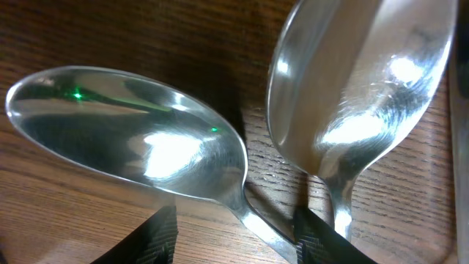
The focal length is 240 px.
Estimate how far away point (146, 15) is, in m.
0.06
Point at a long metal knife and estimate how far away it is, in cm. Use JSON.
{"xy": [459, 167], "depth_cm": 7.9}
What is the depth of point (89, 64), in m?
0.07
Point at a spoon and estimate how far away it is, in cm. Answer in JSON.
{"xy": [360, 54], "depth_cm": 5.8}
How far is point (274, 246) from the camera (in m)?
0.10
